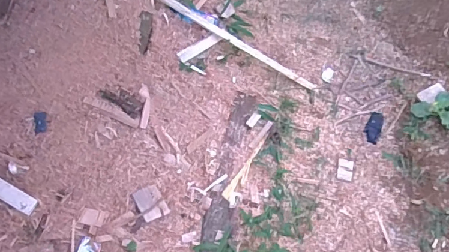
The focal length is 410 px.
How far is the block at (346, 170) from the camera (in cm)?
159.9
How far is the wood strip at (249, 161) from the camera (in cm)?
153.5
